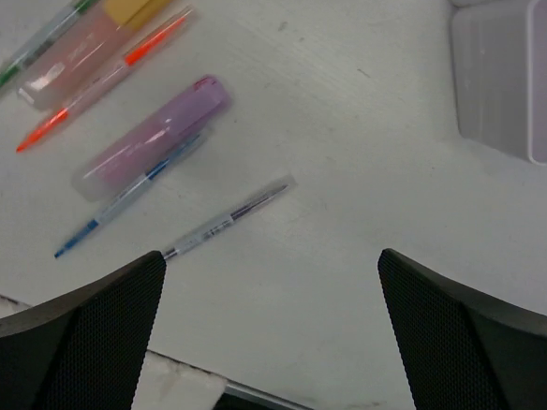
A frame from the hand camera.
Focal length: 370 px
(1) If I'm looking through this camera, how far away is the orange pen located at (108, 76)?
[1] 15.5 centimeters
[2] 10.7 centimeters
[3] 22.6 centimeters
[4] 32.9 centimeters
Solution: 3
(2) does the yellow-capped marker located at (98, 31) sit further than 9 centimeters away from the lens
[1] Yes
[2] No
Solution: 1
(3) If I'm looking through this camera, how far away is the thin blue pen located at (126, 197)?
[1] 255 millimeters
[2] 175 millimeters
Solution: 1
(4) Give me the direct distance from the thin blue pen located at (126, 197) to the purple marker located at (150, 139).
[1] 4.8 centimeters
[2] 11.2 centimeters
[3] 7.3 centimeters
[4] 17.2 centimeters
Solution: 1
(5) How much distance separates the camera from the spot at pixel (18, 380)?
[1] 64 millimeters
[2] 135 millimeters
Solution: 1
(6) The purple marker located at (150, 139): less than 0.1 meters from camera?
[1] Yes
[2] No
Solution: 2
